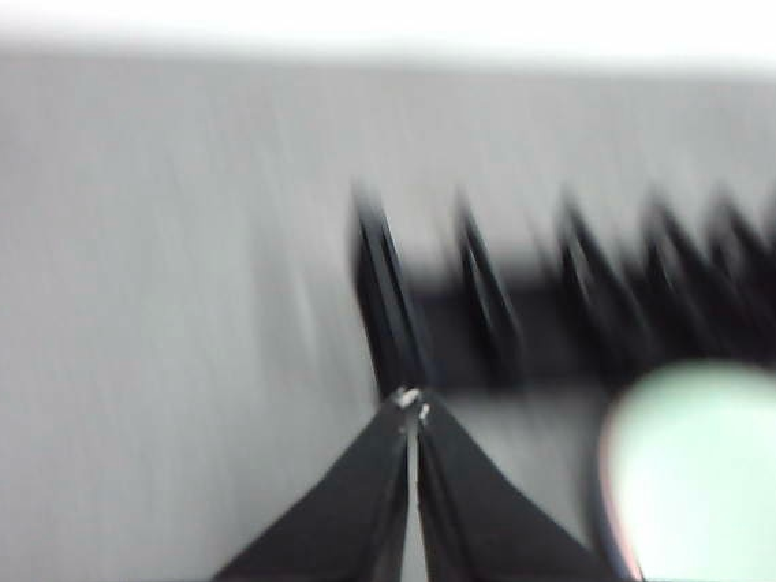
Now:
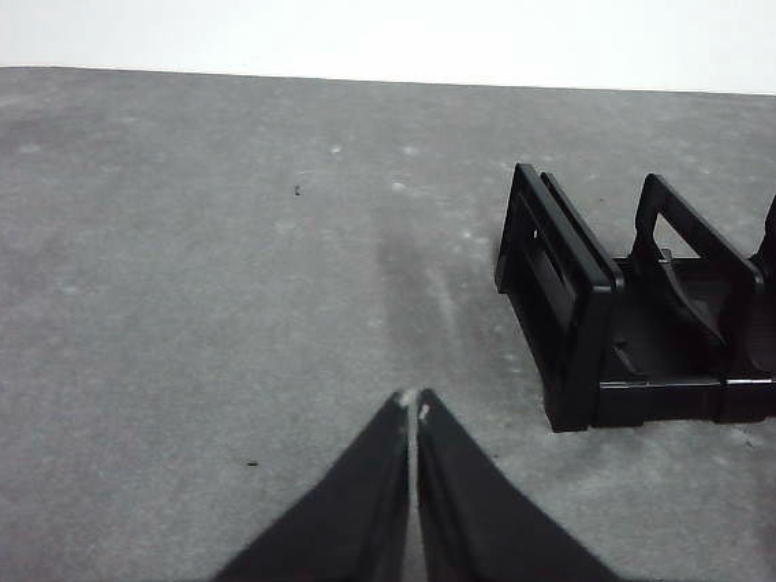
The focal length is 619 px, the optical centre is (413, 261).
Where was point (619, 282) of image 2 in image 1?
[411, 331]
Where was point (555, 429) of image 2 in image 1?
hidden
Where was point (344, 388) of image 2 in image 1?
[217, 396]
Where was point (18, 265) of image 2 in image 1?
out of view
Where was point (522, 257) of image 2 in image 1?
[364, 276]
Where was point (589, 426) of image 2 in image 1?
hidden
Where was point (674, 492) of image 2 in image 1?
hidden
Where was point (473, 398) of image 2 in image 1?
[318, 397]
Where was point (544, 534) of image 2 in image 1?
on the gripper
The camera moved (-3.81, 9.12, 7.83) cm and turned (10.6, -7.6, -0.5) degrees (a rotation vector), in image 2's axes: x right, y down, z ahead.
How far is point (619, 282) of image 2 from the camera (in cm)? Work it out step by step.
Same point in image 1: (411, 331)
Lens distortion: small
Without the rotation = (411, 331) rotated by (-10.6, 7.6, 0.5) degrees = (494, 453)
Disparity in y = 453 - 282 = 171 px
Pixels from centre = 453 - 261 = 192 px
Depth = (focal length * move down - pixels from centre * move ahead) / disparity = (619 * 9.12 - 192 * 7.83) / 171 = (5645.28 - 1503.36) / 171 = 4141.92 / 171 = 24.2 cm
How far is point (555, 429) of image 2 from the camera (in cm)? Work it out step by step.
Same point in image 1: hidden, so can't triangulate
Depth by eye ≈ 27.7 cm
